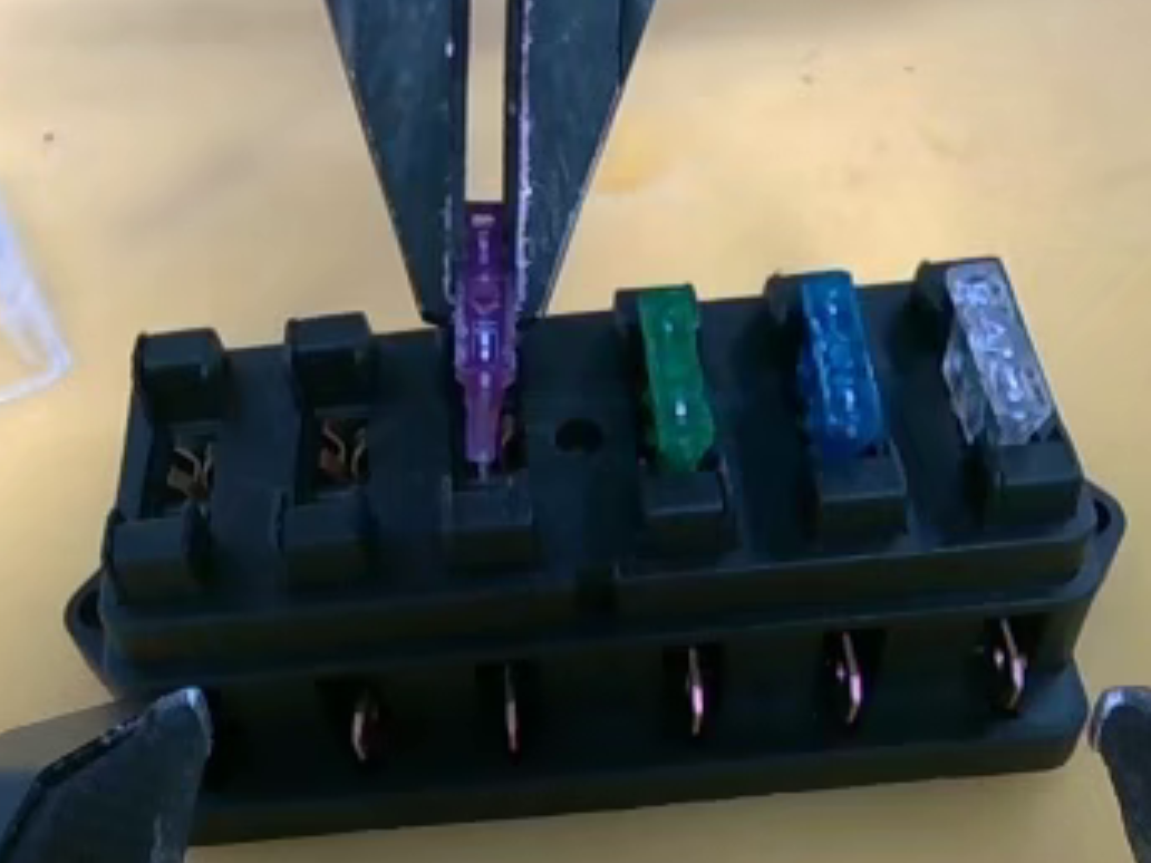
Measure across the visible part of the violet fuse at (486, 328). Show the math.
True size ≈ 2.5 cm
Endpoints: (486, 202), (486, 469)
Apparent size = 469 - 202 = 267 px
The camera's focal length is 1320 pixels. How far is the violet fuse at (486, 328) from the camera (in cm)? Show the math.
Depth = focal length × true size / apparent size = 1320 × 2.5 / 267 = 12.4 cm
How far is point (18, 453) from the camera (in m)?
0.170
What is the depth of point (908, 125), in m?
0.196
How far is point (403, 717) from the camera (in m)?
0.134
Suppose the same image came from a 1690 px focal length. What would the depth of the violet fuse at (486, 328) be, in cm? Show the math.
Depth = focal length × true size / apparent size = 1690 × 2.5 / 267 = 15.8 cm
